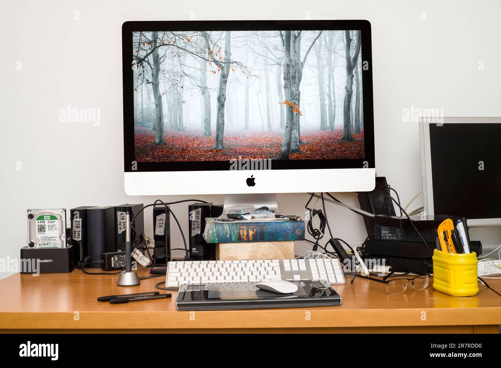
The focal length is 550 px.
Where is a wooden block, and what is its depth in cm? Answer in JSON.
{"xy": [255, 250], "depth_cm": 140.6}
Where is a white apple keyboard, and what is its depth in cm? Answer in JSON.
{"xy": [252, 271], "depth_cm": 128.5}
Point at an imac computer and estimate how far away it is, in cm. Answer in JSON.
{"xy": [248, 106], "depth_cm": 151.5}
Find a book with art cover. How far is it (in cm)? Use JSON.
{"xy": [252, 231], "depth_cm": 139.6}
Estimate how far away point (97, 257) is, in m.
1.478
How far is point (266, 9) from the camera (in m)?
1.726
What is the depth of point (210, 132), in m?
1.512
